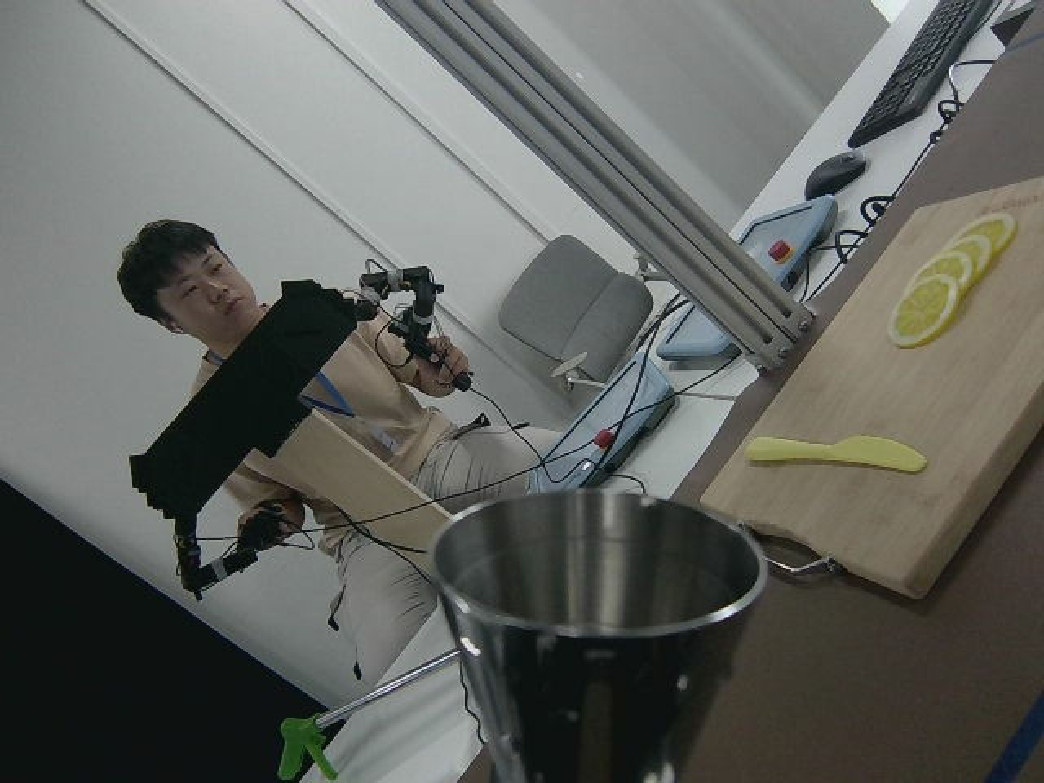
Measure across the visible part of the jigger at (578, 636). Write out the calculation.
Real size ≈ 8.5 cm
Opposite edges: (455, 636), (738, 636)
Size in pixels = 738 - 455 = 283 px
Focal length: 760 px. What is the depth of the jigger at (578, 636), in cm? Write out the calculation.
Depth = focal length * real size / size in pixels = 760 * 8.5 / 283 = 22.8 cm
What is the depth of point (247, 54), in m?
2.401
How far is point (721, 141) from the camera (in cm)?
288.1
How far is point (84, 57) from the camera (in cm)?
227.8
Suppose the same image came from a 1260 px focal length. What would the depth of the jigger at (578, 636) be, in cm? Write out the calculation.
Depth = focal length * real size / size in pixels = 1260 * 8.5 / 283 = 37.8 cm
